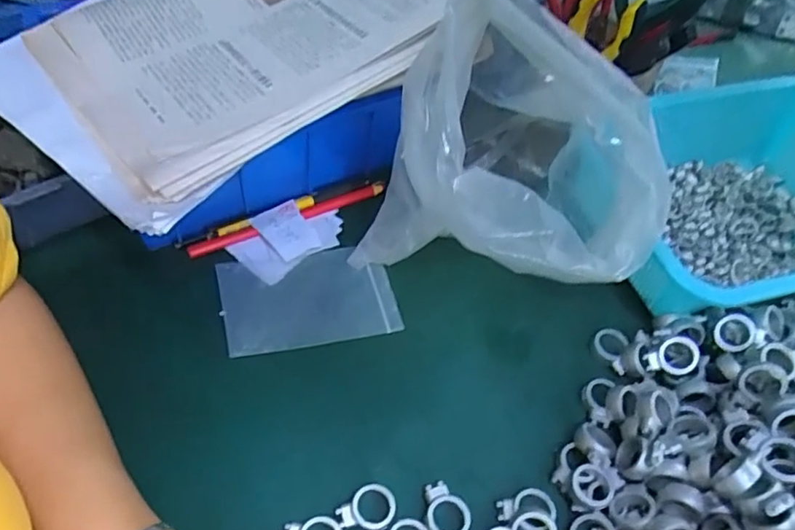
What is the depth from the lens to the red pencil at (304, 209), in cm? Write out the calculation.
Edges: (186, 250), (384, 183)
True size across the view: about 16.6 cm
Size in the image = sqrt((384 - 186)^2 + (250 - 183)^2) = 209 px
Focal length: about 560 px
Depth = focal length * true size / size in the image = 560 * 16.6 / 209 = 44.5 cm
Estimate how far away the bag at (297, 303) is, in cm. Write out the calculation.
Edges: (221, 312), (392, 288)
True size across the view: about 12.7 cm
Size in the image = sqrt((392 - 221)^2 + (312 - 288)^2) = 173 px
Depth = focal length * true size / size in the image = 560 * 12.7 / 173 = 41.1 cm
